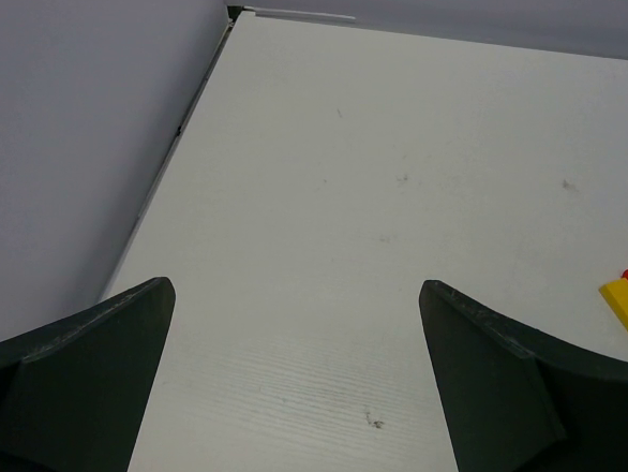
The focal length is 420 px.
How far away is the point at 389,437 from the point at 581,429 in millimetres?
330

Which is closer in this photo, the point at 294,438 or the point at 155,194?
the point at 294,438

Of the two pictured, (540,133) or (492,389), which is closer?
(492,389)

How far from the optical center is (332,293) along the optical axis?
42.6 cm

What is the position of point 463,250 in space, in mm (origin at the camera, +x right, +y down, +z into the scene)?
(160, 16, 449)

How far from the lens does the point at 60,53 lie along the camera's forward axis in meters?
0.371

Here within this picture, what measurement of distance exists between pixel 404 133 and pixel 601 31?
0.363m

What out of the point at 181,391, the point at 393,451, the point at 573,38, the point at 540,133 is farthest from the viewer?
the point at 573,38

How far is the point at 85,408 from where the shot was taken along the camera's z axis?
9.3cm

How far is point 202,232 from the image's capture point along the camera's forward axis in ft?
1.527

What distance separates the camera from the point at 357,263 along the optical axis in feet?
1.454

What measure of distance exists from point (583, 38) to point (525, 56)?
103 mm

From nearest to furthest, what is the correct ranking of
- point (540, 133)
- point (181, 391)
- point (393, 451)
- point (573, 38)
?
point (393, 451)
point (181, 391)
point (540, 133)
point (573, 38)

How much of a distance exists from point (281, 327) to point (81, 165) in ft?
0.855

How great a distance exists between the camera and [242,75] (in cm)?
59.9

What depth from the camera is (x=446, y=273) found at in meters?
0.436

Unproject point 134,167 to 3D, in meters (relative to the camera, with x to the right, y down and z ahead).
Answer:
(-0.220, -0.083, 0.511)

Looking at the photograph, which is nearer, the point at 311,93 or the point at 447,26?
the point at 311,93

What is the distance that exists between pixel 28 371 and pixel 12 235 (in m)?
0.344

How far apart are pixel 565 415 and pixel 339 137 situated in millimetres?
494

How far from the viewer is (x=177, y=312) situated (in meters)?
0.417

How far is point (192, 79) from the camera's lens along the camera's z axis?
60.7 cm

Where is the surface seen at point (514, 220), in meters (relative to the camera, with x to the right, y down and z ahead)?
(0.225, -0.017, 0.468)
